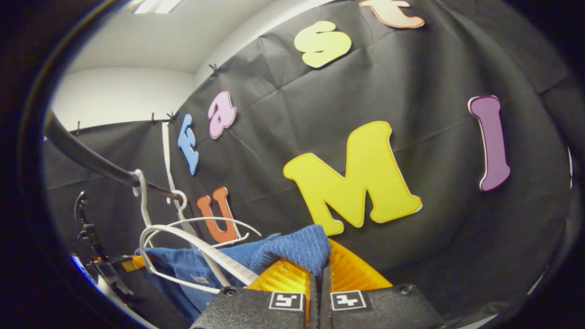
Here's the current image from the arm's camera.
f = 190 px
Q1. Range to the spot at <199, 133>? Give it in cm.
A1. About 93.5 centimetres.

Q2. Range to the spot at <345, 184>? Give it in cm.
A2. About 49.7 centimetres.

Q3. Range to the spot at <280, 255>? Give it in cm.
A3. About 11.2 centimetres.

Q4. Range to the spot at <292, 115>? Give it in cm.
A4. About 62.4 centimetres.

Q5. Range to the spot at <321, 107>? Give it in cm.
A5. About 56.0 centimetres.

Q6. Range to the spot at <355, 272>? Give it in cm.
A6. About 8.6 centimetres.

